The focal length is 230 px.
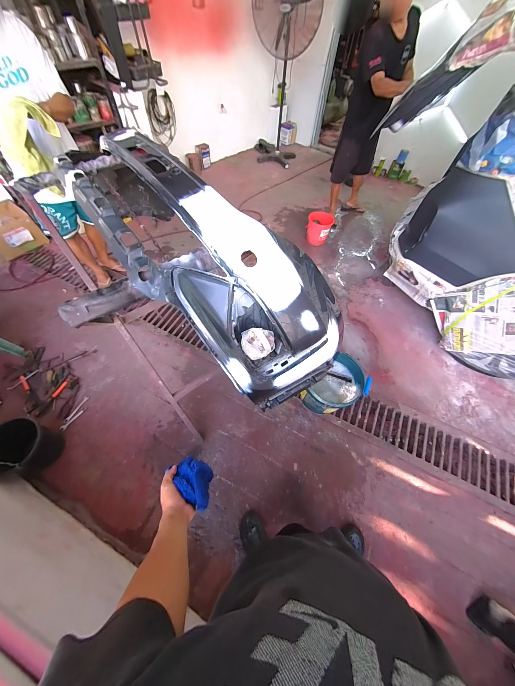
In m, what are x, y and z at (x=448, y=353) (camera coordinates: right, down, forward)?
(1.374, 0.079, 1.667)

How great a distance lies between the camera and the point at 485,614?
3.305 feet

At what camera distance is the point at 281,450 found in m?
1.333

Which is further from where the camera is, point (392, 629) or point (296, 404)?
point (296, 404)

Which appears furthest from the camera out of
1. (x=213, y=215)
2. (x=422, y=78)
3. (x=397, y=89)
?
(x=397, y=89)

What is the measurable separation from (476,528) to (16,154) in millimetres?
2847

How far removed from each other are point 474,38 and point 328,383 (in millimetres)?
1730

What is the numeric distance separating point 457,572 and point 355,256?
242.5 centimetres

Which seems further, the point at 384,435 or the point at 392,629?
the point at 384,435

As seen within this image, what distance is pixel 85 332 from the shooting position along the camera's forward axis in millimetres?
1708

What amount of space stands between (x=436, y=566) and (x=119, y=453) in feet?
5.602

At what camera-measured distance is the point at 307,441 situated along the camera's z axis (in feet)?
4.458

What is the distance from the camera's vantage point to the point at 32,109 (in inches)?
39.40

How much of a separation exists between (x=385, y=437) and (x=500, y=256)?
3.871 ft

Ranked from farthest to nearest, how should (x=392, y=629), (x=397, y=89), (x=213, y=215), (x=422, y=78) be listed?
(x=397, y=89)
(x=422, y=78)
(x=213, y=215)
(x=392, y=629)

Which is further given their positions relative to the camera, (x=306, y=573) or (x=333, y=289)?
(x=333, y=289)

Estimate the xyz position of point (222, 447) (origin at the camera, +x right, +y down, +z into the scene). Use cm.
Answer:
(-20.4, 60.3, 134.4)

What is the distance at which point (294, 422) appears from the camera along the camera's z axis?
1403mm

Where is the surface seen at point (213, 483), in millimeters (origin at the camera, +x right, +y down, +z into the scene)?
(-238, 765, 1266)

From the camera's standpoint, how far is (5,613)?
23.27 inches

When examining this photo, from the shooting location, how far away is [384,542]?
3.813ft

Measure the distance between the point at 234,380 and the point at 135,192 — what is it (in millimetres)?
1500

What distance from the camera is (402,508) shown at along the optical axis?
1.223 m
